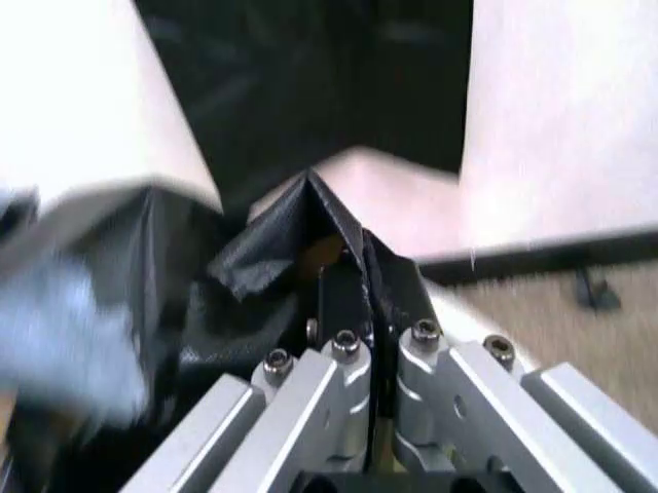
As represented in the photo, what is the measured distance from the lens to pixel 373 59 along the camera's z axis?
32.1cm

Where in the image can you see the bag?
[269, 270]

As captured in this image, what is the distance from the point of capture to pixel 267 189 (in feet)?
1.353

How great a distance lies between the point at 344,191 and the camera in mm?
461
